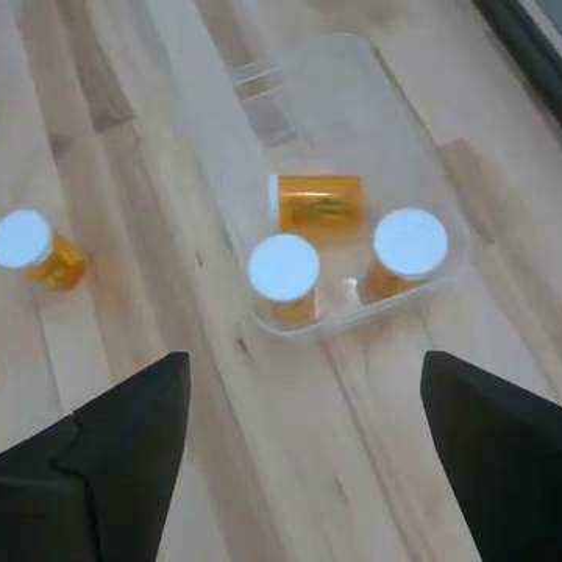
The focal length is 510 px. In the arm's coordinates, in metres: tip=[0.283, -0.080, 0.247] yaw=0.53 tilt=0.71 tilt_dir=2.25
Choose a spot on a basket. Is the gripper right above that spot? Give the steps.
Basket: pixel (359, 125)
Spot straight below the gripper: (321, 434)
Offset right in the image ≈ 0.041 m
Offset up in the image ≈ 0.248 m
Image right, in the arm's axes = (cos(yaw), sin(yaw)) = (cos(0.53), sin(0.53)) = (0.863, 0.506)
Image up, in the arm's axes = (-sin(yaw), cos(yaw)) = (-0.506, 0.863)
Move = offset right · image right + offset up · image up = 0.041 · (0.863, 0.506) + 0.248 · (-0.506, 0.863) = (-0.090, 0.235) m
Goal = tip + move = (0.283, -0.080) + (-0.090, 0.235) = (0.193, 0.155) m
Length of the move = √((-0.090)² + 0.235²) = 0.252 m
Lined up (within 0.02 m)? 0.252 ≥ 0.02, so no
